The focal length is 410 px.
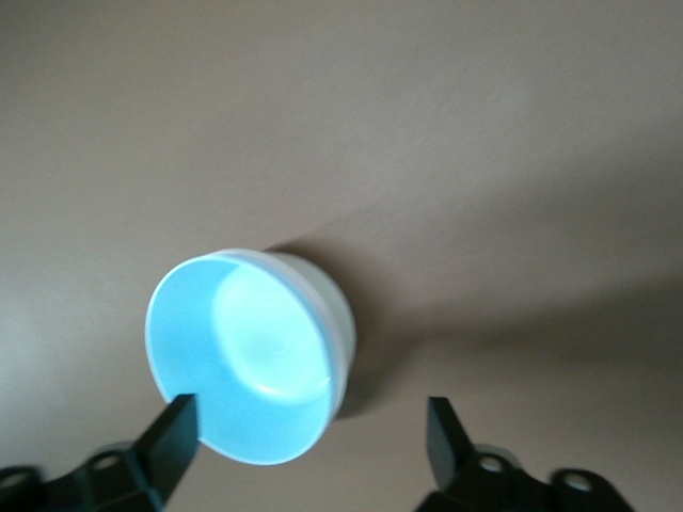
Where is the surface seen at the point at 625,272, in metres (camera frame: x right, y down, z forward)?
(0.134, 0.007, 0.195)

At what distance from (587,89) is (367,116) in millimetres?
107

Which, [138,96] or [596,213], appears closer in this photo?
[596,213]

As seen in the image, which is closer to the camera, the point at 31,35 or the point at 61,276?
the point at 31,35

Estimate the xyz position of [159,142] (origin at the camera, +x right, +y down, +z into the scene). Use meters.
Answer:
(-0.130, -0.081, 0.289)

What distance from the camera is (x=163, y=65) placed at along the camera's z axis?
27.5 cm

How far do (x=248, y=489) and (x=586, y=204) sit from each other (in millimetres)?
308

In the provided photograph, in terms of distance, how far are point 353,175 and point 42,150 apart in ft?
0.909

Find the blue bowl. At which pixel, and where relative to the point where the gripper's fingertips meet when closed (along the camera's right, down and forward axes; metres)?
(239,357), offset (-0.059, 0.007, 0.112)

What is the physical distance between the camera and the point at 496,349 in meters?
0.226

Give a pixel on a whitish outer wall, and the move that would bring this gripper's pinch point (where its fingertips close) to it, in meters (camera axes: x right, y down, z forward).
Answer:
[333,320], offset (0.005, -0.027, 0.051)

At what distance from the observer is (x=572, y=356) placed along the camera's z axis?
0.694ft

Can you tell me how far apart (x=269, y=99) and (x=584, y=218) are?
7.33 inches

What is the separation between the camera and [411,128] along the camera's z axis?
0.221 m

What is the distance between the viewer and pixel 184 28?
26.3 centimetres

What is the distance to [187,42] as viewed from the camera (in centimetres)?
26.4

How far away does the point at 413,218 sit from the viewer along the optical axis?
230 millimetres

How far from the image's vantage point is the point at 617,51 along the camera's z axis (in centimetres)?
18.1

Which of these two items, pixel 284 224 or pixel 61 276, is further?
pixel 61 276
